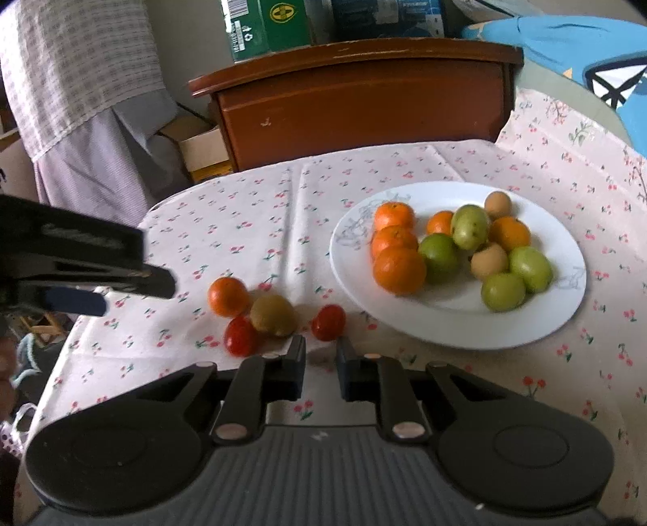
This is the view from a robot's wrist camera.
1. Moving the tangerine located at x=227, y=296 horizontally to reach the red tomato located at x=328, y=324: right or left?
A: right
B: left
A: right
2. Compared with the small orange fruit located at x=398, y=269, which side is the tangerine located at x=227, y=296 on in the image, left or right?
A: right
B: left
B: left
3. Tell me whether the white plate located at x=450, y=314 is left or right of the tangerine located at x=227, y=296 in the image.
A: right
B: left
A: right
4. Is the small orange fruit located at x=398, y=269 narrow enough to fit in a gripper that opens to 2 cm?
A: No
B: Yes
A: No
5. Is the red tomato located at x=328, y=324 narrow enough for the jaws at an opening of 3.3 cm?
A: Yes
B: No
A: Yes
